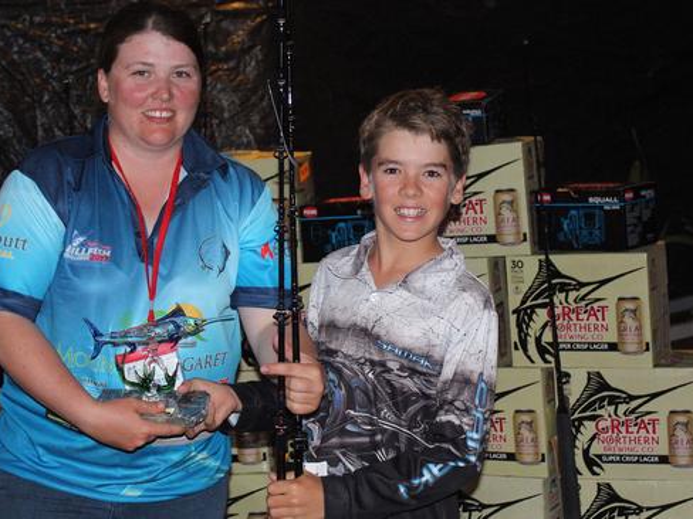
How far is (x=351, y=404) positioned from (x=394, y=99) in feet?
1.91

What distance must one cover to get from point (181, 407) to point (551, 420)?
7.75 feet

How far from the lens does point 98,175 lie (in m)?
2.19

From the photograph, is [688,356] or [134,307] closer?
[134,307]

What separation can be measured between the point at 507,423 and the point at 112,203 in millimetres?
2317

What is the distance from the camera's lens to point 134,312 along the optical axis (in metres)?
2.11

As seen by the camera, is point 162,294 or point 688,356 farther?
point 688,356

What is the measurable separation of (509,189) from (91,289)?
7.45ft

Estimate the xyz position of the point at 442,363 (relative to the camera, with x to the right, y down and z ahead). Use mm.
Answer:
(167, 182, 2173)

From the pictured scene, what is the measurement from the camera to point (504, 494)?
4192 mm

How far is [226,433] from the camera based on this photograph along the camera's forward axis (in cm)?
232

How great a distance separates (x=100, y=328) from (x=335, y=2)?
11.6 feet

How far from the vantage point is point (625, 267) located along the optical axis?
163 inches

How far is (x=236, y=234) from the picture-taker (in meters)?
2.28

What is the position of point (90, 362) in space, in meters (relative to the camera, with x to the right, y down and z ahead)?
(-0.43, 0.17, 2.11)

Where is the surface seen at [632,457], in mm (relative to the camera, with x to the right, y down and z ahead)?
(965, 668, 4215)

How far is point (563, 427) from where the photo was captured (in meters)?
3.53

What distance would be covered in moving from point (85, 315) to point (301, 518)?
498 mm

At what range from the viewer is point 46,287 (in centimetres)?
212

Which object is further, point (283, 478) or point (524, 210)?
point (524, 210)

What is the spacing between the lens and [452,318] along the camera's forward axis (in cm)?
218
